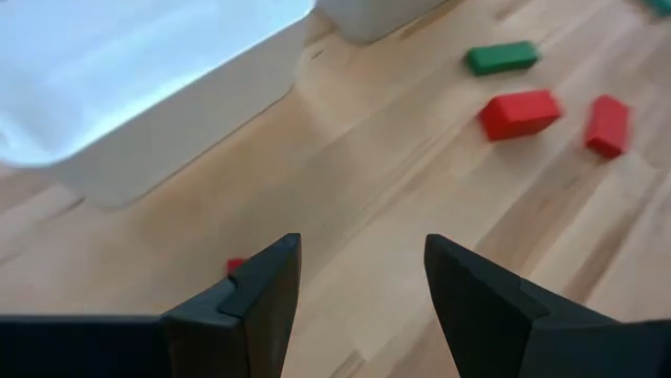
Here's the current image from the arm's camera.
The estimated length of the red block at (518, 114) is 7 centimetres.
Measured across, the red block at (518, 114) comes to 4 centimetres.
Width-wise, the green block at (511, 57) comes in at 3 centimetres.
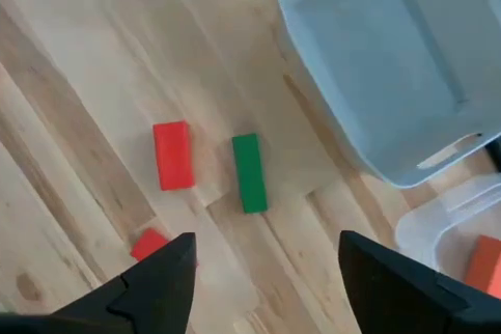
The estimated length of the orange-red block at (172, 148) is 6 centimetres.
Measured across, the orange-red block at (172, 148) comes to 3 centimetres.
